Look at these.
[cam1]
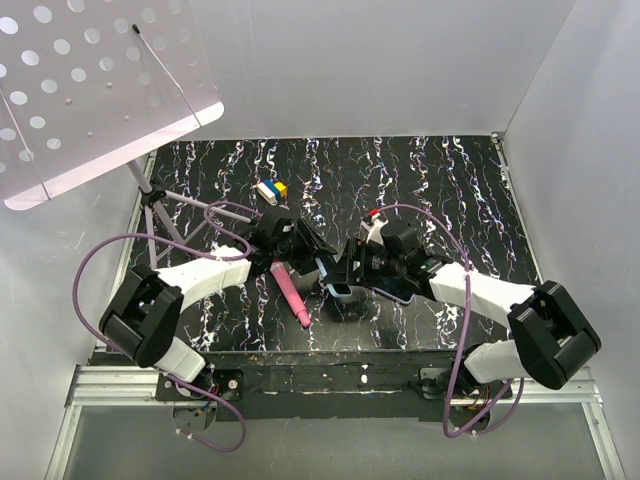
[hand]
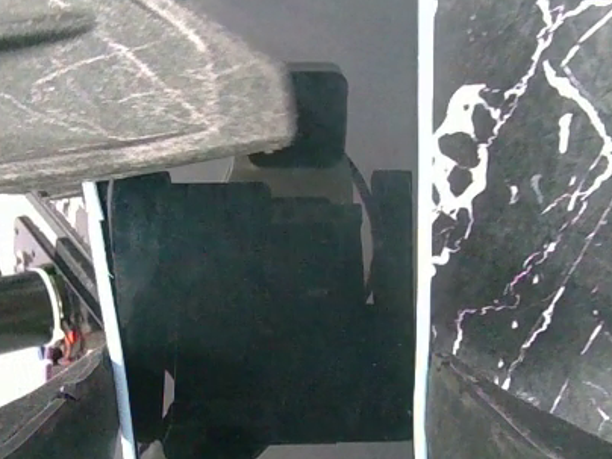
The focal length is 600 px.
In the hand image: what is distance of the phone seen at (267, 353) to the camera 13.1 centimeters
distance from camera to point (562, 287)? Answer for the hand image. 18.5 centimeters
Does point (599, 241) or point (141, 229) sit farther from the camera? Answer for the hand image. point (599, 241)
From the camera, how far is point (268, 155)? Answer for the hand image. 12.3 centimeters
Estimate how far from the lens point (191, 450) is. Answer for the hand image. 13.5 centimeters
